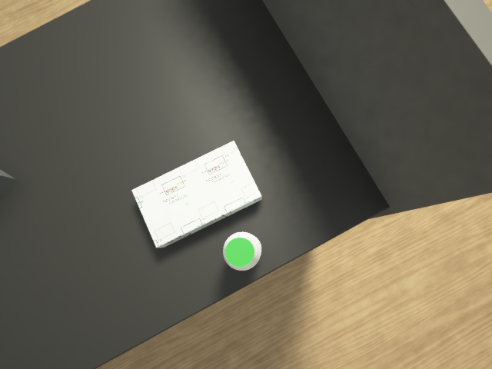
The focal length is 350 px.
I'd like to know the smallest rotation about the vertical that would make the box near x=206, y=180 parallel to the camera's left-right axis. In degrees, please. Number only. 26
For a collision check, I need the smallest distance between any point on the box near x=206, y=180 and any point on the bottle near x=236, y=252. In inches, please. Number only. 1.2
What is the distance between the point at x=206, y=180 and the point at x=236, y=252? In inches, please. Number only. 5.2
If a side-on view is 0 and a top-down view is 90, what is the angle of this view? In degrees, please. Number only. 80
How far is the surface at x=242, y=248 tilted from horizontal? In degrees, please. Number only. 0
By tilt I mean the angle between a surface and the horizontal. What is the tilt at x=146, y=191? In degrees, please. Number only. 0
